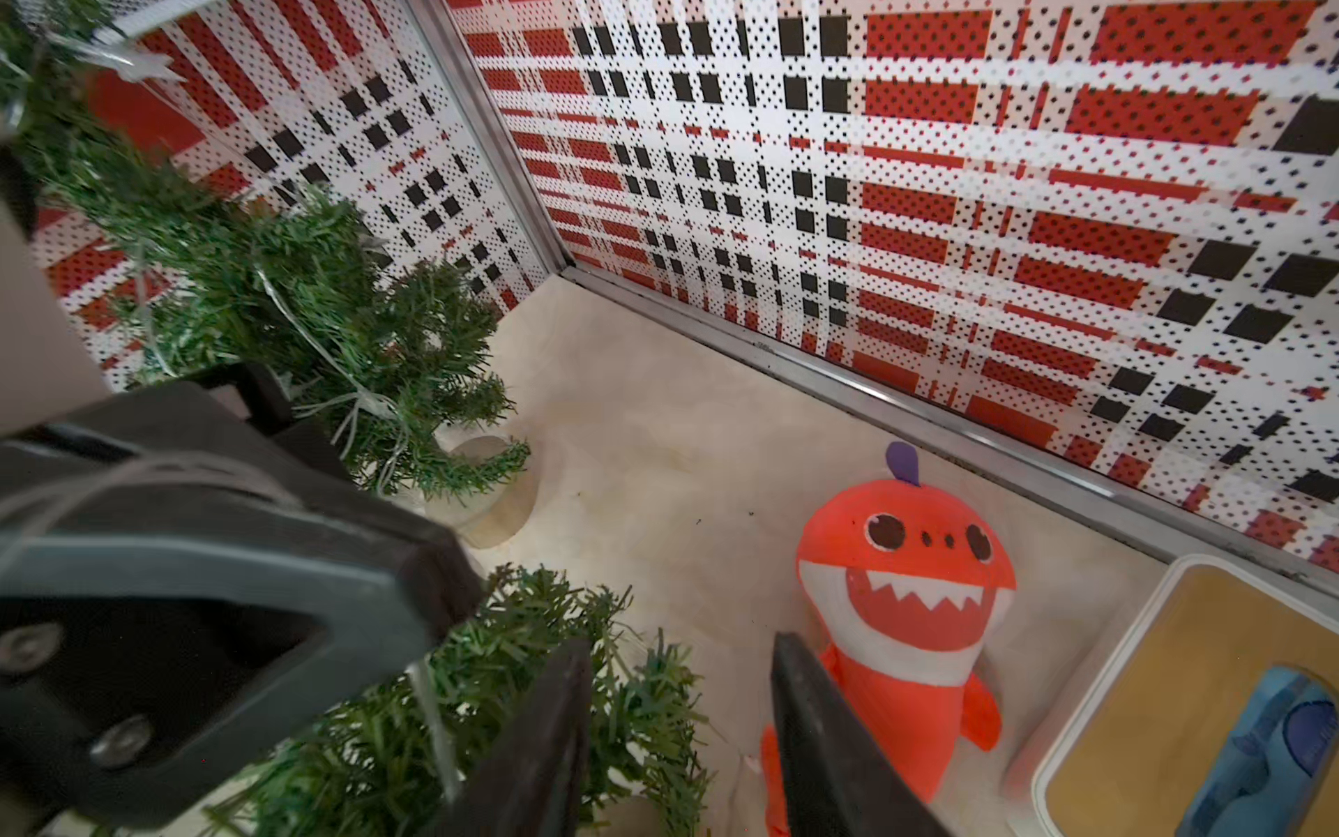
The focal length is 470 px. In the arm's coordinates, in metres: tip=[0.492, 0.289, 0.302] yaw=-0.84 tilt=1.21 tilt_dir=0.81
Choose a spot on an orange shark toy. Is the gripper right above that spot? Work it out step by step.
Orange shark toy: pixel (909, 585)
Going straight down, the gripper lands at: (768, 807)
Gap right in the image ~ 0.097 m
Gap up in the image ~ 0.089 m
Image right, in the arm's axes = (cos(yaw), sin(yaw)) = (cos(-0.84), sin(-0.84)) = (0.667, -0.745)
Image up, in the arm's axes = (-sin(yaw), cos(yaw)) = (0.745, 0.667)
Move = gap right * image right + gap up * image up = 0.097 * (0.667, -0.745) + 0.089 * (0.745, 0.667) = (0.131, -0.013) m
Goal = tip + move = (0.492, 0.289) + (0.131, -0.013) = (0.623, 0.276) m
Length of the move = sqrt(0.131**2 + (-0.013)**2) = 0.132 m
Lined up (within 0.02 m)? 0.132 >= 0.02, so no
